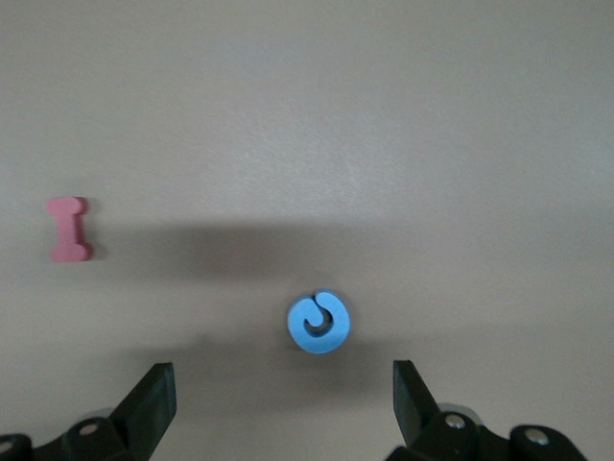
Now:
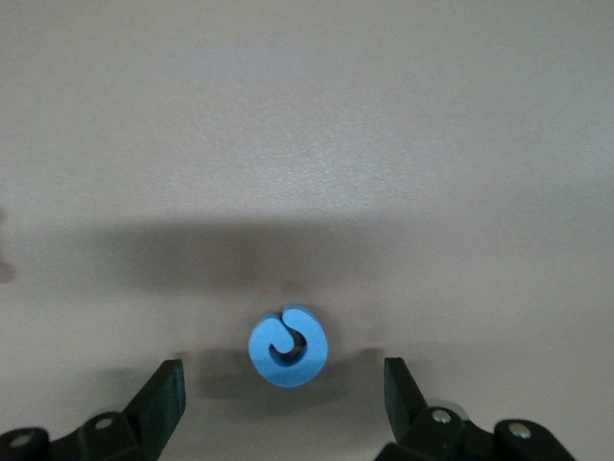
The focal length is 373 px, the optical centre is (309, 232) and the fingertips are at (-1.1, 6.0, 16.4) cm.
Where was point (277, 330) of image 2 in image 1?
[311, 308]
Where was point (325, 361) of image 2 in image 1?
[347, 334]
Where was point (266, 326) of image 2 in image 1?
[302, 304]
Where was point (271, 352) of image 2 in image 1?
[305, 325]
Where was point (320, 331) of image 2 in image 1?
[345, 311]
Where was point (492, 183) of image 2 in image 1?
[486, 202]
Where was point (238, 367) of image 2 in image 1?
[276, 337]
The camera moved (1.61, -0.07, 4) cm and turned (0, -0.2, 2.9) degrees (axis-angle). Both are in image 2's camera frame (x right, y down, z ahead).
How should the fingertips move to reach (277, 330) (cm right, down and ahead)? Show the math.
Same point in image 1: (311, 308)
Lens distortion: small
Corrected for the turn = (311, 308) rotated by (0, 0.2, -2.9) degrees = (316, 308)
Shift in x = 316 - 277 = 39 px
Pixels from centre = 316 - 309 = 7 px
Depth = (focal length * move right - pixels from centre * move ahead) / shift = (373 * 1.61 - 7 * 4) / 39 = (600.53 - 28) / 39 = 572.53 / 39 = 14.7 cm
Right of the camera = (x - centre x) * depth / focal length = (277 - 309) * 14.7 / 373 = -1.3 cm
Down from the camera = (y - centre y) * depth / focal length = (330 - 232) * 14.7 / 373 = 3.9 cm
From the fingertips = (right, down, depth) - fingertips = (-1.3, 3.9, 14.7) - (-1.1, 6.0, 16.4) = (-0.2, -2.1, -1.7) cm
Would the fingertips close on that exact spot? no
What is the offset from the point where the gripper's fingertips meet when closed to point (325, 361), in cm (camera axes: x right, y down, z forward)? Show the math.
Same point in image 1: (347, 334)
Lens distortion: small
Corrected for the turn = (347, 334) rotated by (0, 0.2, -2.9) degrees = (353, 332)
Shift in y = 332 - 361 = -29 px
Pixels from centre = 332 - 232 = 100 px
Depth = (focal length * move down - pixels from centre * move ahead) / shift = (373 * (-0.07) - 100 * 4) / (-29) = (-26.11 - 400) / (-29) = -426.11 / (-29) = 14.7 cm
Right of the camera = (x - centre x) * depth / focal length = (325 - 309) * 14.7 / 373 = 0.6 cm
Down from the camera = (y - centre y) * depth / focal length = (361 - 232) * 14.7 / 373 = 5.1 cm
From the fingertips = (right, down, depth) - fingertips = (0.6, 5.1, 14.7) - (-1.1, 6.0, 16.4) = (1.7, -0.9, -1.7) cm
Would the fingertips close on that exact spot? maybe
